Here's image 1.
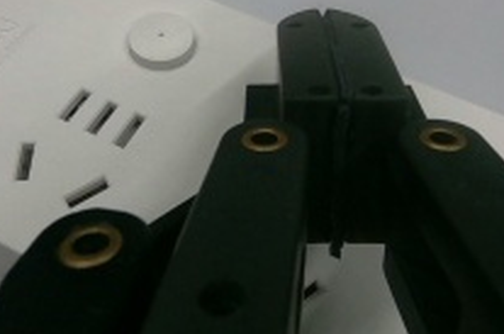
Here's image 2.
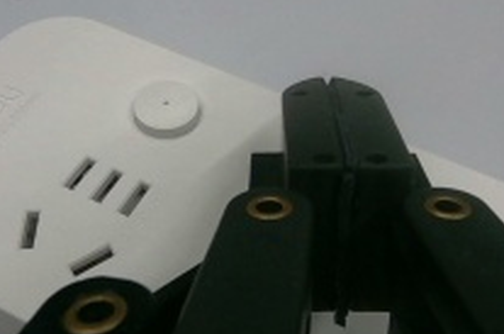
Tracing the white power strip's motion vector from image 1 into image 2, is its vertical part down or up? down
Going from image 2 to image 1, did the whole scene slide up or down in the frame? up
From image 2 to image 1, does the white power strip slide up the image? yes
